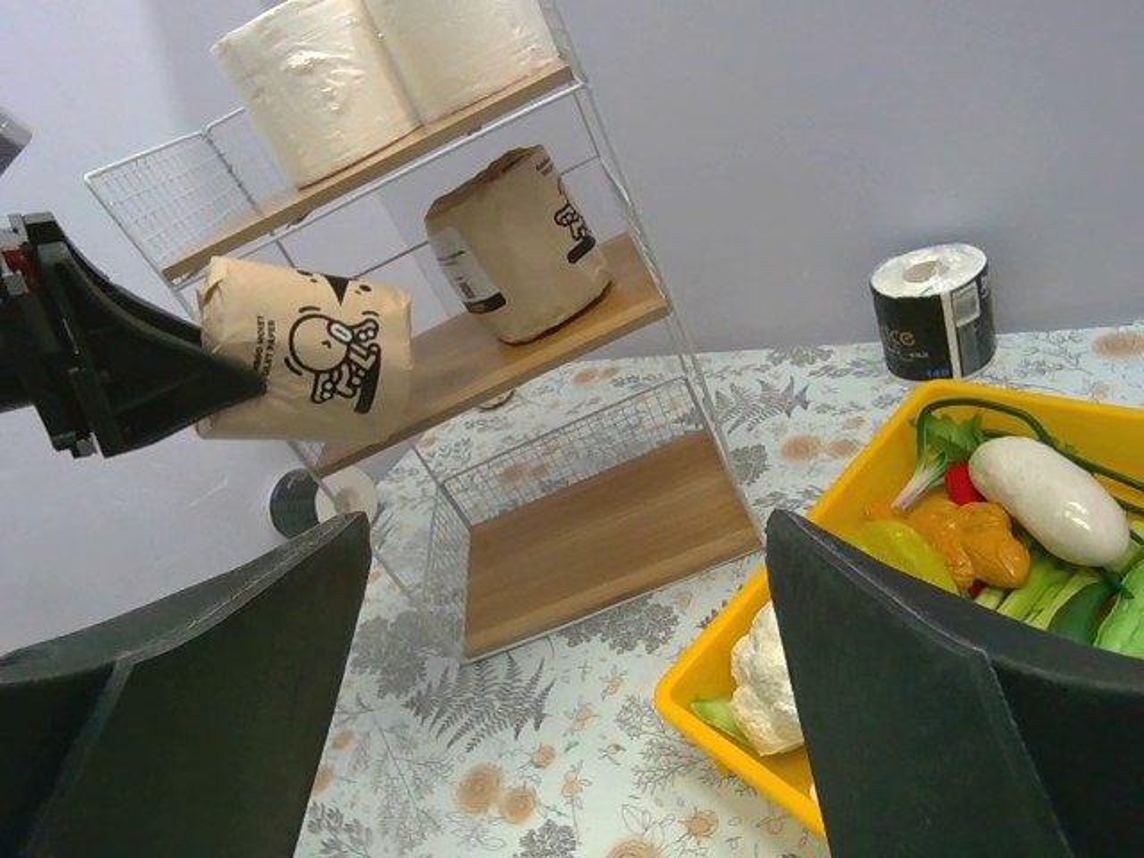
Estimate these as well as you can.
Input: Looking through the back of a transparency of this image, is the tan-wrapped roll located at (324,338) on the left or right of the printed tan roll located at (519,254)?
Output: right
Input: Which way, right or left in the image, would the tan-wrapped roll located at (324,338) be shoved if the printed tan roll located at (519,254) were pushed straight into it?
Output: left
